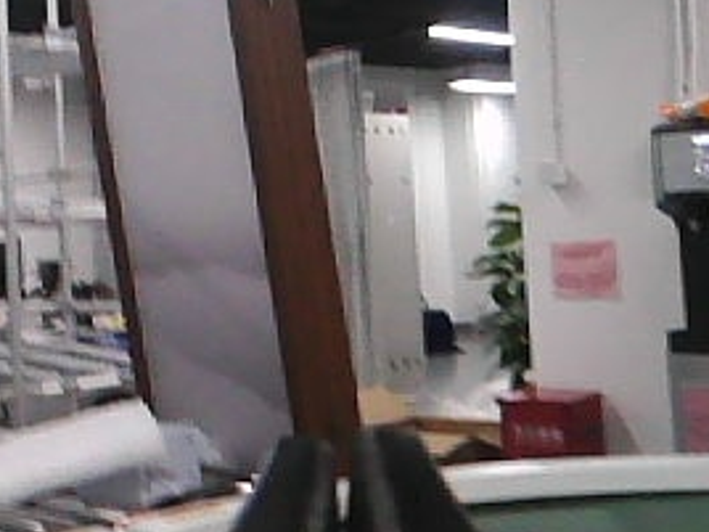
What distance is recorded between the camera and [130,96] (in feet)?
7.363

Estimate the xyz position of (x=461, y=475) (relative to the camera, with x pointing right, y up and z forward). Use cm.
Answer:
(13.4, -26.3, 166.1)

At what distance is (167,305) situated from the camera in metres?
2.263

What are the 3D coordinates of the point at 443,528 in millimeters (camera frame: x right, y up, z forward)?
(7, -19, 98)

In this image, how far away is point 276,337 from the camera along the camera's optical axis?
2056 mm

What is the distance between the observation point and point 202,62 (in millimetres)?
2080

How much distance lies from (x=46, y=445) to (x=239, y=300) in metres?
0.418

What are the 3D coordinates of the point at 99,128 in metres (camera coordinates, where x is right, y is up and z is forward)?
(-0.398, 0.214, 2.017)

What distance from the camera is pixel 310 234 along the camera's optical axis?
205.8cm

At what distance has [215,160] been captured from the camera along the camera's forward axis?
209.7 cm

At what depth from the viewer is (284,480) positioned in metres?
0.105

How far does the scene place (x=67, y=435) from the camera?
1.845 metres

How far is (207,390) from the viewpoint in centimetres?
221.7
